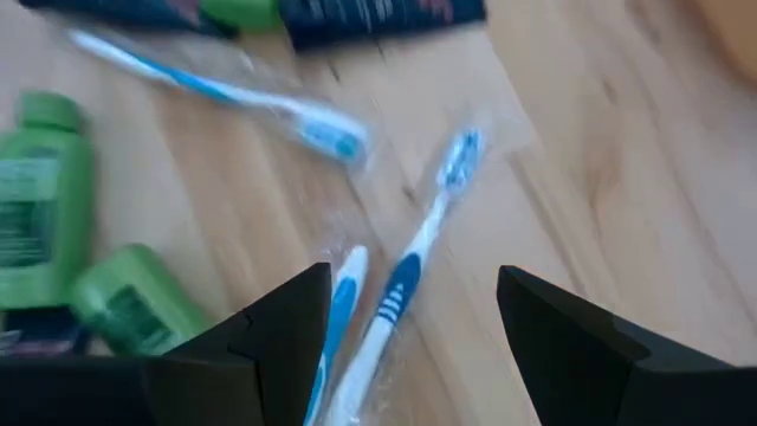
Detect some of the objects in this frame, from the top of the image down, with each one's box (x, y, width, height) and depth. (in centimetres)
1. blue white toothbrush: [67, 30, 302, 134], 18.5 cm
2. green bottle: [0, 91, 93, 218], 17.1 cm
3. blue white toothbrush: [325, 128, 159, 298], 18.4 cm
4. green bottle: [71, 244, 140, 112], 16.3 cm
5. blue white toothbrush: [304, 246, 65, 180], 18.0 cm

